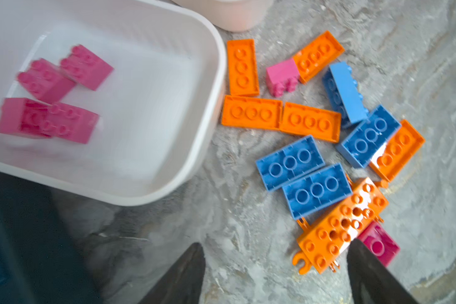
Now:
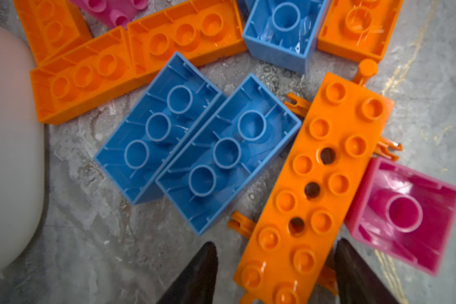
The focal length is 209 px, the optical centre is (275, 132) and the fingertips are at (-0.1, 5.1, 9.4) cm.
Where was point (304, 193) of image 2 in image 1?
[341, 222]
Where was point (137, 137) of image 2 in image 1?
[278, 161]
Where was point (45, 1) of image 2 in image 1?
[244, 62]
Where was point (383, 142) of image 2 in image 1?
[377, 215]
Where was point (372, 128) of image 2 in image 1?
[377, 209]
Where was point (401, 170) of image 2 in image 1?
[382, 231]
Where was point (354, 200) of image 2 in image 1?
[360, 234]
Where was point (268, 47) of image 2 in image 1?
[349, 154]
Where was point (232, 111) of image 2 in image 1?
[325, 173]
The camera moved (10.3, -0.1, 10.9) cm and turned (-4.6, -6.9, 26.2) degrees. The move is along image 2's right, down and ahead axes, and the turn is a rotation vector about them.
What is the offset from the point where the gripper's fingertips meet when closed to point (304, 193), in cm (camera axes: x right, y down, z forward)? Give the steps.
Match in image 1: (341, 222)
Lens distortion: small
Corrected for the turn = (341, 222) rotated by (4.6, 6.9, -26.2) degrees = (398, 163)
Disparity in x = 398 - 304 = 94 px
Pixels from centre = 398 - 275 = 123 px
Depth = (focal length × move right - pixels from centre × move ahead) / disparity = (209 × 10.3 - 123 × 10.9) / 94 = (2152.7 - 1340.7) / 94 = 812 / 94 = 8.6 cm
Right of the camera = (x - centre x) × depth / focal length = (304 - 275) × 8.6 / 209 = 1.2 cm
Down from the camera = (y - centre y) × depth / focal length = (193 - 132) × 8.6 / 209 = 2.5 cm
Offset = (right, down, depth) - fingertips = (1.2, 2.5, 8.6) - (-0.1, 5.1, 9.4) = (1.3, -2.6, -0.8) cm
Is that point where the fingertips would close? no
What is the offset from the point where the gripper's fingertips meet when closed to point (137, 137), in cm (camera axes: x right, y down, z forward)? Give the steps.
Match in image 1: (278, 161)
Lens distortion: small
Corrected for the turn = (278, 161) rotated by (4.6, 6.9, -26.2) degrees = (311, 135)
Disparity in x = 311 - 137 = 174 px
Pixels from centre = 311 - 275 = 36 px
Depth = (focal length × move right - pixels from centre × move ahead) / disparity = (209 × 10.3 - 36 × 10.9) / 174 = (2152.7 - 392.4) / 174 = 1760.3 / 174 = 10.1 cm
Right of the camera = (x - centre x) × depth / focal length = (137 - 275) × 10.1 / 209 = -6.7 cm
Down from the camera = (y - centre y) × depth / focal length = (137 - 132) × 10.1 / 209 = 0.2 cm
Offset = (right, down, depth) - fingertips = (-6.7, 0.2, 10.1) - (-0.1, 5.1, 9.4) = (-6.6, -4.9, 0.7) cm
Is that point where the fingertips would close? no
